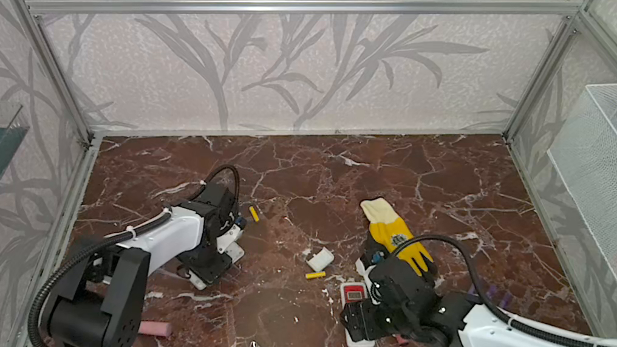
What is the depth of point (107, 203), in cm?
110.2
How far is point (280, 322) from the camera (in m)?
0.91
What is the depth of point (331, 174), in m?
1.16
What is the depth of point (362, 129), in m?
1.29
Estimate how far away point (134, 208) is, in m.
1.10
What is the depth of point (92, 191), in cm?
113.1
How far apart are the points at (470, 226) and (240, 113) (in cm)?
65.8
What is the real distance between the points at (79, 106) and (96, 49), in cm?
19.3
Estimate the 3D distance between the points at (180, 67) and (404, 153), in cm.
63.2
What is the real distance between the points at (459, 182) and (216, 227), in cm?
70.5
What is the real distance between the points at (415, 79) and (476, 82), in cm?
16.5
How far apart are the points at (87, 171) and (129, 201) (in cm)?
18.4
